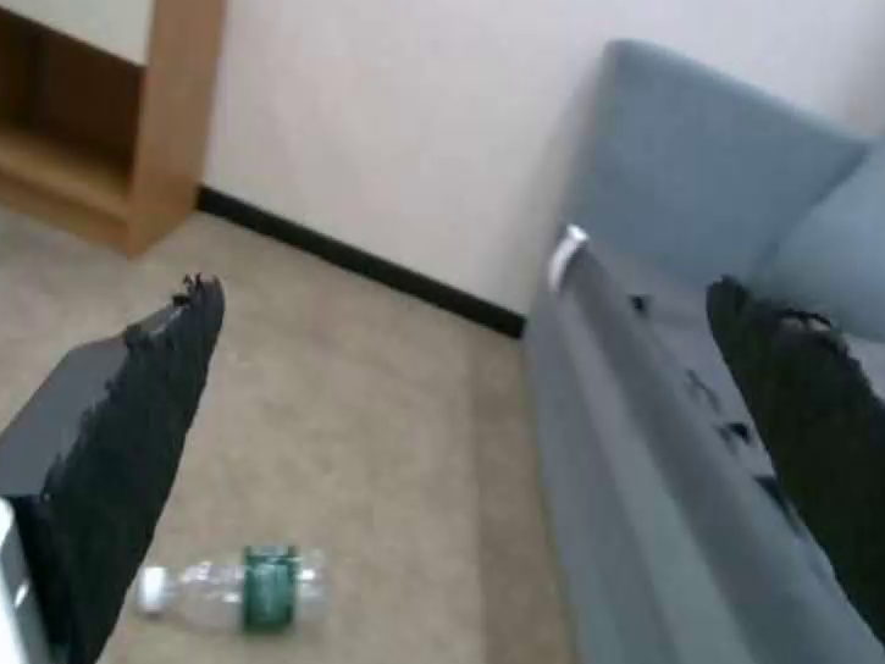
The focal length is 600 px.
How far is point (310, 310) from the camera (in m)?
1.205
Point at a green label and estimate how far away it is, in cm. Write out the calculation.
Location: (271, 568)
Endpoints: (245, 589), (296, 590)
Size in pixels = √((296 - 245)² + (590 - 589)²) = 51 px
Actual size ≈ 5.0 cm
Depth = focal length × actual size / size in pixels = 600 × 5.0 / 51 = 58.8 cm
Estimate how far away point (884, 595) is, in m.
0.083
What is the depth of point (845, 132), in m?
1.145
